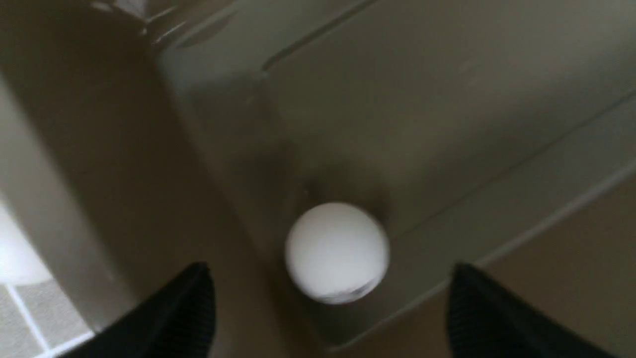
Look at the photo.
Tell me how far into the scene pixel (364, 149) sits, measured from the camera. Approximately 203 mm.
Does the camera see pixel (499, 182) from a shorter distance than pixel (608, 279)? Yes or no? No.
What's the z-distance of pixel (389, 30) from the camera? The depth is 200 mm.
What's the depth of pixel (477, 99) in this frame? 210 mm, roughly.
